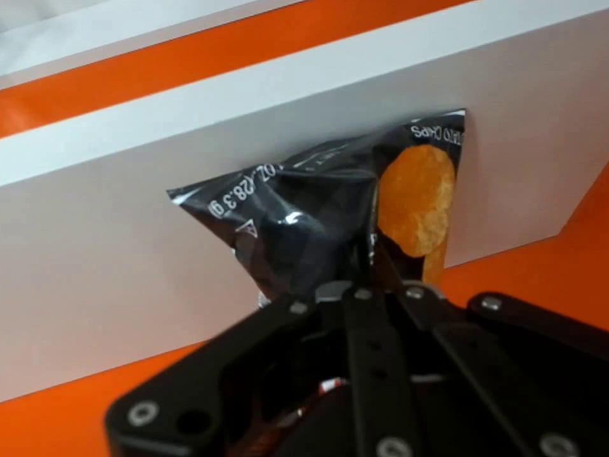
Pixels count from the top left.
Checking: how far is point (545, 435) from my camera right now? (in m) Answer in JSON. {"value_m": 0.072}
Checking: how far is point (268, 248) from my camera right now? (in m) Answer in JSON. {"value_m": 0.153}
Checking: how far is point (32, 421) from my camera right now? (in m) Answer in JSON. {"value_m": 0.318}
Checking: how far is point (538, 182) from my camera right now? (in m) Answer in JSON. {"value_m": 0.277}
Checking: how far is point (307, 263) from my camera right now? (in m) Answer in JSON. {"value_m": 0.153}
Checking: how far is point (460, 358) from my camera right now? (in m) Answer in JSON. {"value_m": 0.092}
